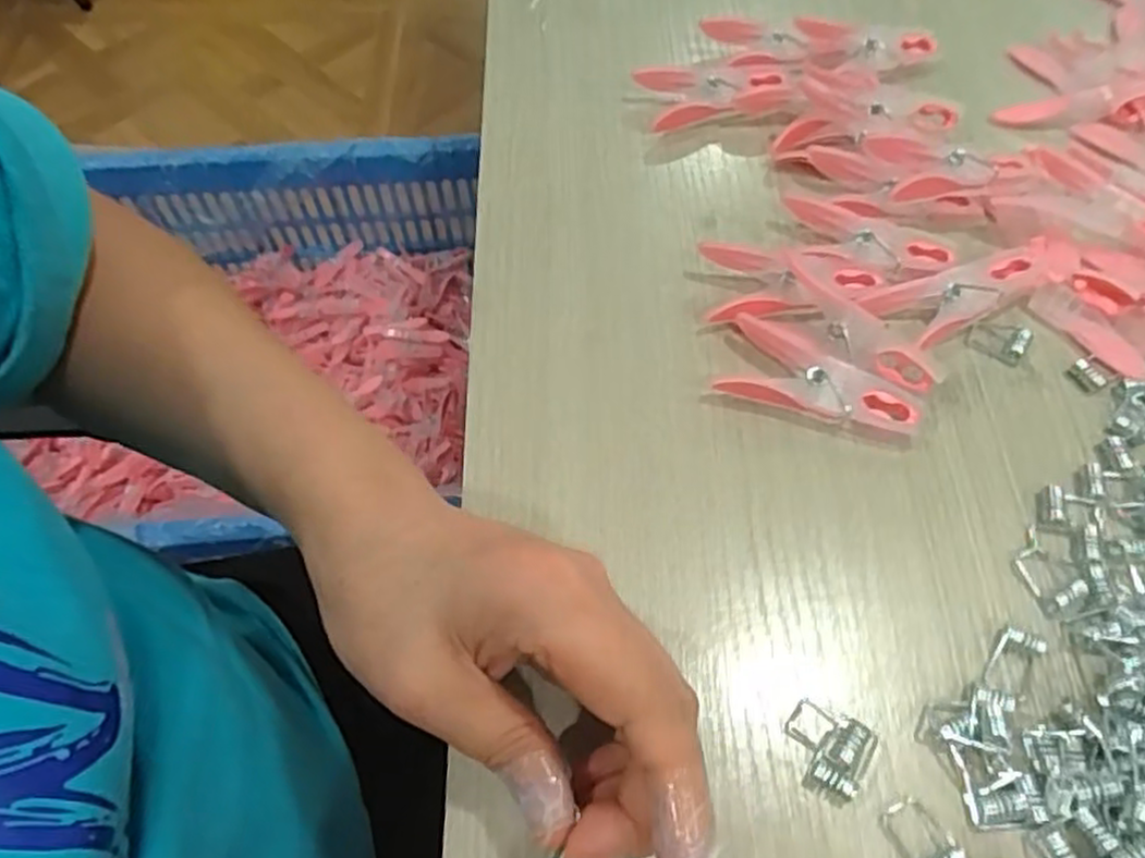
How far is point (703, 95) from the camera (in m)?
0.38
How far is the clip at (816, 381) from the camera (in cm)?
30.6
